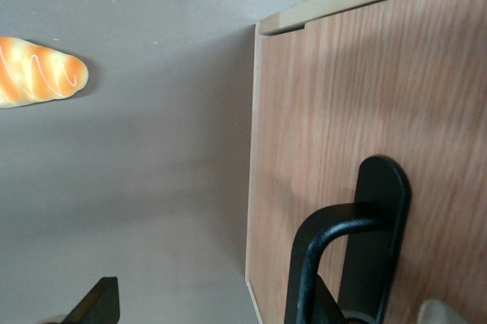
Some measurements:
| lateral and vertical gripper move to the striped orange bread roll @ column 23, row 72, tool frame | 17.8 cm left / 11.6 cm up |
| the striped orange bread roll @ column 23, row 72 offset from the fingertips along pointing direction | 14.5 cm |
